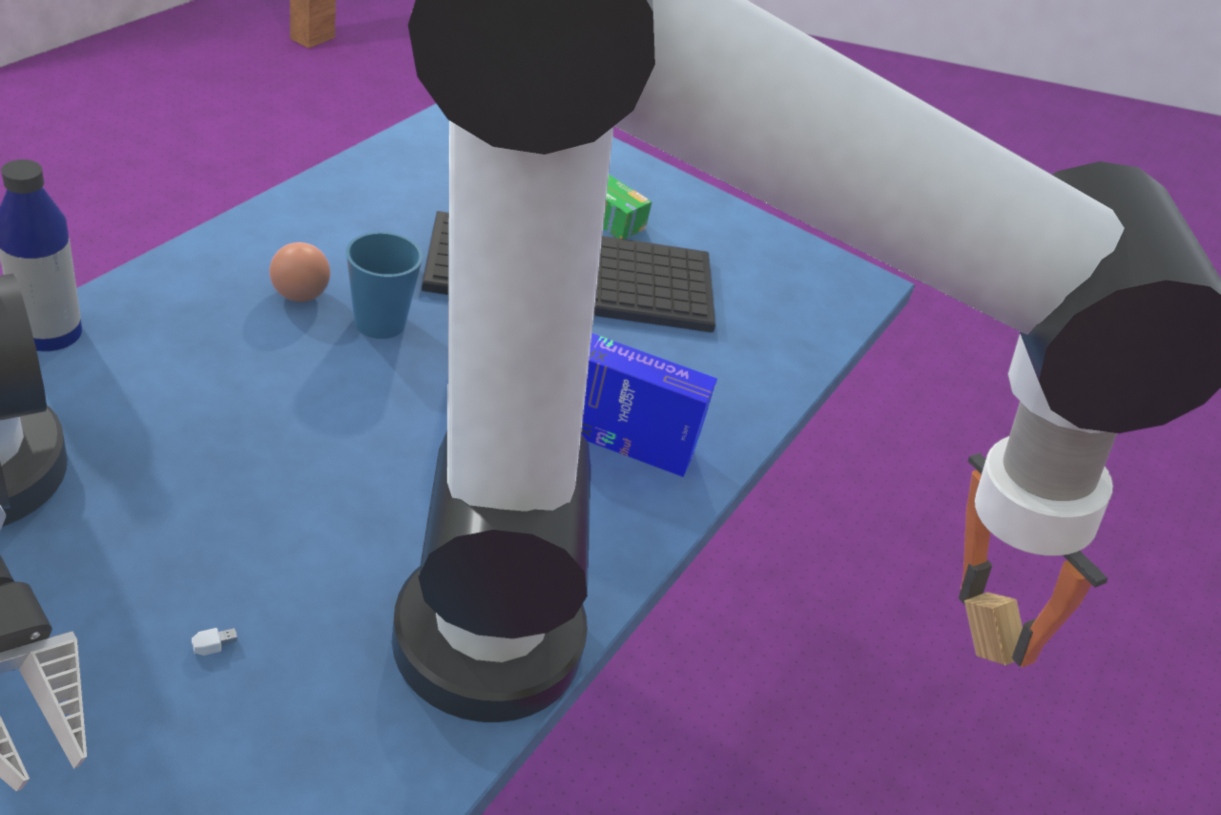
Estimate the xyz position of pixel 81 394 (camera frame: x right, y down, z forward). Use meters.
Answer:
(-0.451, -0.011, 1.039)

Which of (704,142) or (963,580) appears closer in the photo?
(704,142)

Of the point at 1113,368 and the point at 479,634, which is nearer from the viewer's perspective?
the point at 1113,368

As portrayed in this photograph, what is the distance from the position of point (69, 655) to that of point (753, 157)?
0.476 metres

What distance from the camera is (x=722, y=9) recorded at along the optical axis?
1.889 ft

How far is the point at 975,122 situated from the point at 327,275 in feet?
8.051

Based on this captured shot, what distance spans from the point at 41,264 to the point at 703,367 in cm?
60.6

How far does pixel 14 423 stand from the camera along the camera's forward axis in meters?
0.922

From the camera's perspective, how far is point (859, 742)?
5.555ft

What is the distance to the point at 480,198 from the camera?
2.031 ft

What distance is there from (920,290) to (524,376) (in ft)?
6.595

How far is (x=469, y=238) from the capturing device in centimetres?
64.1

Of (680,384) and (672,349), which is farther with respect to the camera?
(672,349)

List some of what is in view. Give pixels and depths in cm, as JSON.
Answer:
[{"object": "block", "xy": [994, 626], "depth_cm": 88.9}, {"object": "ball", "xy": [300, 272], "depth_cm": 114.0}]

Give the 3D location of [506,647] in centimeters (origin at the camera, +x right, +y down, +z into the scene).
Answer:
(-7.4, 17.0, 86.1)

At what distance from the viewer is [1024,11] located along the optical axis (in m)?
3.342

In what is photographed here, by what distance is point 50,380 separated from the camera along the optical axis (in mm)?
1044

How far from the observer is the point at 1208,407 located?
243.1cm
